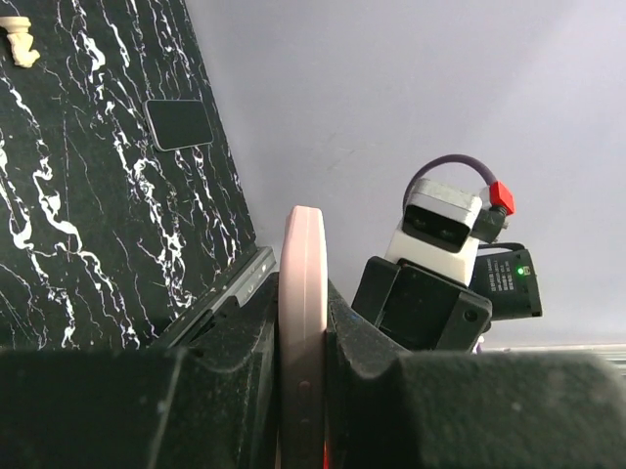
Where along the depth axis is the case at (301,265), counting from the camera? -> about 10.4 cm
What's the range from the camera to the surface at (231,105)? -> about 71.8 cm
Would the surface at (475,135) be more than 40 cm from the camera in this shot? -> yes
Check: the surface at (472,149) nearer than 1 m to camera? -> yes
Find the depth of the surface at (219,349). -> about 7.7 cm
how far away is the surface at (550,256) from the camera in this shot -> about 67.9 cm
